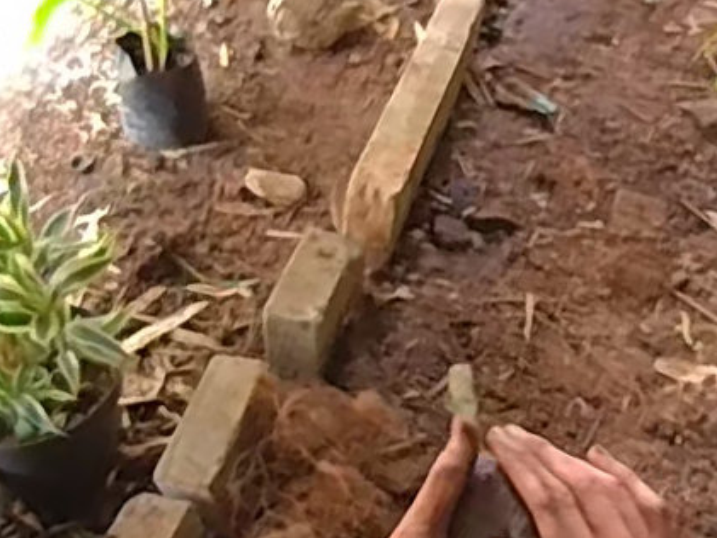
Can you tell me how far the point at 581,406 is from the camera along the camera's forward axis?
1226 millimetres

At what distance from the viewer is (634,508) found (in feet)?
1.425

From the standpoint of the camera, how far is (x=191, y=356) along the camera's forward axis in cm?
127.8

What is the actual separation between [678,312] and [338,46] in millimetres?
819

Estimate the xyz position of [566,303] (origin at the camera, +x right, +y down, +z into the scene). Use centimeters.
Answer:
(28.8, 4.8, 134.6)

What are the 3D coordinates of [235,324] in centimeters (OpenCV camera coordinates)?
(-17.1, 7.7, 132.3)

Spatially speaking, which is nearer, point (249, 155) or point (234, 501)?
point (234, 501)

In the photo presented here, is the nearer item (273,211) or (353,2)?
(273,211)

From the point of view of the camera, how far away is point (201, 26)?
1823 millimetres

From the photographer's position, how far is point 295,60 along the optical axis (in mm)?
1772

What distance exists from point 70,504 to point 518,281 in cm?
67.2

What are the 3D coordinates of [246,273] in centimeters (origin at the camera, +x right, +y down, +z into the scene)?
(-16.7, 0.6, 140.3)

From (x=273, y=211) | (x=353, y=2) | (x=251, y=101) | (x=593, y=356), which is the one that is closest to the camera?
(x=593, y=356)

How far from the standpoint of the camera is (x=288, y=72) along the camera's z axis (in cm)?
175.1

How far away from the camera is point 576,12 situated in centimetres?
183.3

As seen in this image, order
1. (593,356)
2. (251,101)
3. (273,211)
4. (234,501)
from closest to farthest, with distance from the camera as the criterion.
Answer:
(234,501)
(593,356)
(273,211)
(251,101)

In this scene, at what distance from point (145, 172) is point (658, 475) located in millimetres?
888

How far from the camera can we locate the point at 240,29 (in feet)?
5.990

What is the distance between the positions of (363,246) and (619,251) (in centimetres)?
38.4

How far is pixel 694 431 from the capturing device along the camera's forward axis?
119.2 cm

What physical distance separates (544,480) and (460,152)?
116.7 centimetres

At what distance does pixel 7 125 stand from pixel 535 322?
938 millimetres
